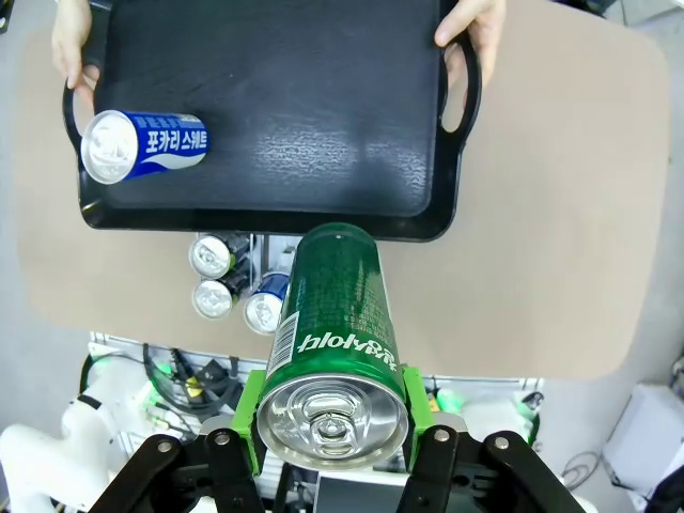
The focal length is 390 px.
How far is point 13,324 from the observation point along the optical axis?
178.8 cm

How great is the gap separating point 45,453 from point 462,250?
2.509ft

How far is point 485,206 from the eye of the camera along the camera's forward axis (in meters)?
0.512

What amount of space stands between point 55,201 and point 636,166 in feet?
3.235

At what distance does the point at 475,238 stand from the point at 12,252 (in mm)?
2355

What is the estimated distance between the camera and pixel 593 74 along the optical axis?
440 mm

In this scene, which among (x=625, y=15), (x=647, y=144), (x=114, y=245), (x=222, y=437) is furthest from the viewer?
(x=625, y=15)

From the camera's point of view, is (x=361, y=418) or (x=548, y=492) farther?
(x=361, y=418)

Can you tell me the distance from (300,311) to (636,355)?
2.031 m

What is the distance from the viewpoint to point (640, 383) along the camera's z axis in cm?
152.8

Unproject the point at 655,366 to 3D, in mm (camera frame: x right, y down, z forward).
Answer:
(1618, 514, 1496)

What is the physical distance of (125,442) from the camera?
903 mm

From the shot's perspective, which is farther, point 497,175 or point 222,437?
point 497,175

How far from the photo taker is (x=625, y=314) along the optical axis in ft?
1.766

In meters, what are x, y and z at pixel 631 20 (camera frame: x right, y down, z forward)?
(1.264, -1.077, 1.103)

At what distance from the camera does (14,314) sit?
1.766 metres

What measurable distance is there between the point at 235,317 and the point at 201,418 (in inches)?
14.40

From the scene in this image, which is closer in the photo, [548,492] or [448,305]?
[548,492]

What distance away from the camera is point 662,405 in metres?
1.339

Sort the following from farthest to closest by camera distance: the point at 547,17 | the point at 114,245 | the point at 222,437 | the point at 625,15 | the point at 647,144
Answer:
the point at 625,15, the point at 114,245, the point at 647,144, the point at 547,17, the point at 222,437

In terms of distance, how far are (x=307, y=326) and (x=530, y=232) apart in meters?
0.486

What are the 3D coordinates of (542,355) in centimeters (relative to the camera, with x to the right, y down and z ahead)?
(32.7, 14.6, 56.9)

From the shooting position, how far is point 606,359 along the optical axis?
1.849 feet
